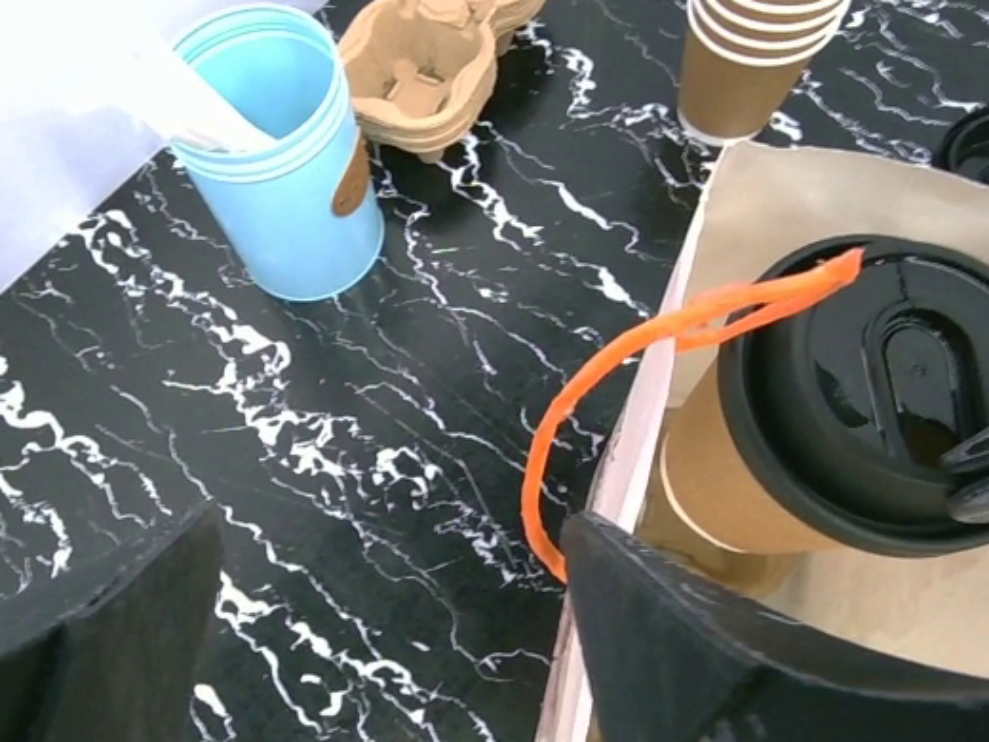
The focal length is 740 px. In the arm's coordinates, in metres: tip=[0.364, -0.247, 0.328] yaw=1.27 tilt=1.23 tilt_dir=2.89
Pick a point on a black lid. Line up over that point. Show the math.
Black lid: pixel (849, 396)
Going straight down, the gripper lands at: (462, 649)
Offset right in the image ≈ 0.110 m
Offset up in the image ≈ 0.040 m
Image right, in the arm's axes = (cos(yaw), sin(yaw)) = (cos(1.27), sin(1.27)) = (0.296, 0.955)
Image up, in the arm's axes = (-sin(yaw), cos(yaw)) = (-0.955, 0.296)
Move = offset right × image right + offset up × image up = 0.110 × (0.296, 0.955) + 0.040 × (-0.955, 0.296) = (-0.006, 0.117) m
Goal = tip + move = (0.364, -0.247) + (-0.006, 0.117) = (0.358, -0.130) m
Distance to move = √((-0.006)² + 0.117²) = 0.117 m
Lined up before the move (within 0.02 m)? 0.117 ≥ 0.02, so no
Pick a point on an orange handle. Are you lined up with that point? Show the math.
Orange handle: pixel (786, 295)
Going straight down, the gripper lands at: (462, 649)
Offset right in the image ≈ 0.095 m
Offset up in the image ≈ 0.063 m
Image right, in the arm's axes = (cos(yaw), sin(yaw)) = (cos(1.27), sin(1.27)) = (0.296, 0.955)
Image up, in the arm's axes = (-sin(yaw), cos(yaw)) = (-0.955, 0.296)
Move = offset right × image right + offset up × image up = 0.095 × (0.296, 0.955) + 0.063 × (-0.955, 0.296) = (-0.032, 0.109) m
Goal = tip + move = (0.364, -0.247) + (-0.032, 0.109) = (0.332, -0.138) m
Distance to move = √((-0.032)² + 0.109²) = 0.114 m
Lined up (within 0.02 m)? 0.114 ≥ 0.02, so no
